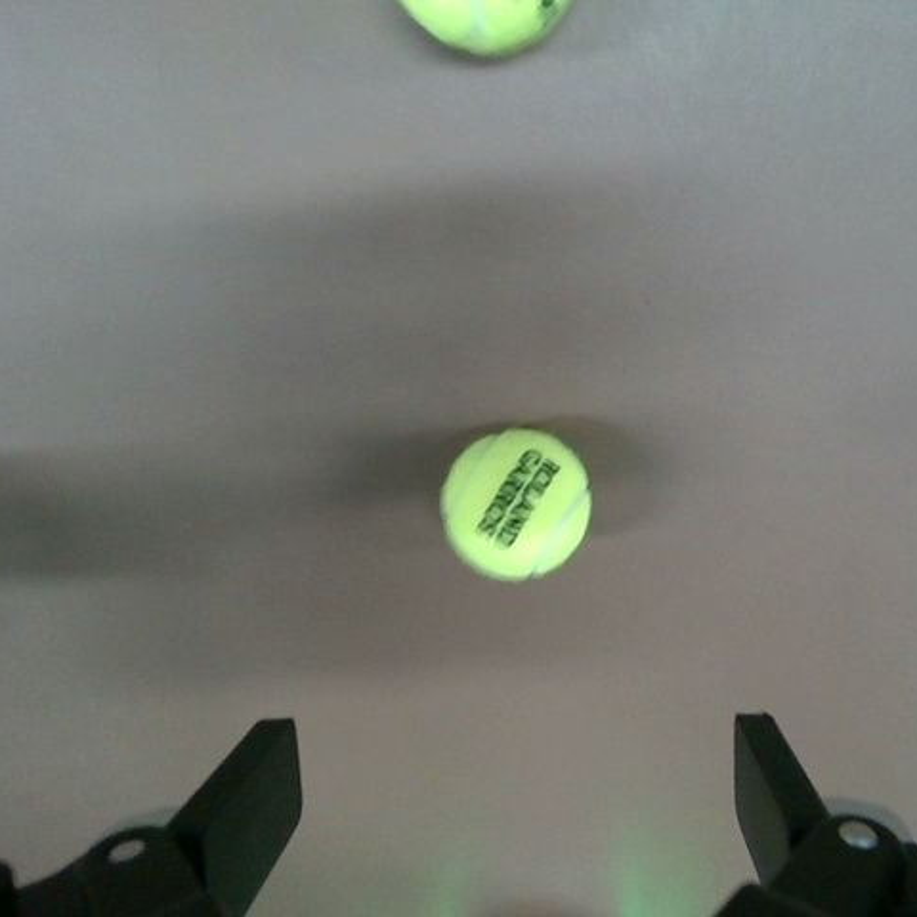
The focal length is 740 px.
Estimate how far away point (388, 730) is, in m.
0.46
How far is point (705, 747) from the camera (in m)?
0.46
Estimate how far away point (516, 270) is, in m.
0.34
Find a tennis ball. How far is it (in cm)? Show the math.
Position in the image: (516, 497)
Edges: (443, 523), (588, 486)
Size in pixels = sqrt((588 - 443)^2 + (523 - 486)^2) = 150 px
Actual size ≈ 6.8 cm
Distance from the camera = focal length * actual size / size in pixels = 740 * 6.8 / 150 = 33.5 cm
